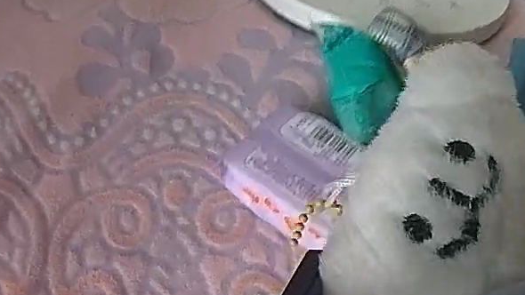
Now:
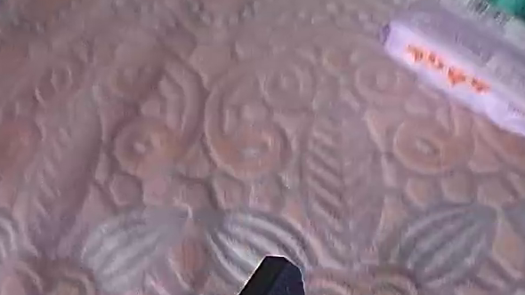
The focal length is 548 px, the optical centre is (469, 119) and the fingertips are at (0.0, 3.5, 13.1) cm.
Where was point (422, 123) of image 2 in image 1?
[258, 274]
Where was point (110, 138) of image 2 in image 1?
out of view
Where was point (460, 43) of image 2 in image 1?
[297, 186]
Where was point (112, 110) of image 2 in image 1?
out of view
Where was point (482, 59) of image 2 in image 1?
[320, 203]
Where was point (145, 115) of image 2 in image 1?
out of view
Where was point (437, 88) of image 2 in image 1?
[277, 231]
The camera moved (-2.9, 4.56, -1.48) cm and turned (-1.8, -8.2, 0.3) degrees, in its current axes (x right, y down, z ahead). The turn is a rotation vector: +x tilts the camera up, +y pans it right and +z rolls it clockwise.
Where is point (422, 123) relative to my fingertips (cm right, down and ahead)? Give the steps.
Match in image 1: (258, 274)
Lens distortion: too large to triangulate
Estimated depth ~ 19.7 cm
Right of the camera = (x - centre x) * depth / focal length = (422 - 469) * 19.7 / 548 = -1.7 cm
Down from the camera = (y - centre y) * depth / focal length = (123 - 119) * 19.7 / 548 = 0.1 cm
Offset = (right, down, depth) - fingertips = (-1.7, 0.1, 19.7) - (0.0, 3.5, 13.1) = (-1.7, -3.4, 6.6) cm
Between the fingers? no
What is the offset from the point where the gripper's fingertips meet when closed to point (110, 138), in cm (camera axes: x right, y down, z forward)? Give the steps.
Match in image 1: out of view, so can't triangulate
Estimated depth ~ 16.0 cm
Right of the camera ~ -12.4 cm
Down from the camera ~ 0.7 cm
Offset = (right, down, depth) - fingertips = (-12.4, 0.7, 16.0) - (0.0, 3.5, 13.1) = (-12.4, -2.8, 2.9) cm
Between the fingers? no
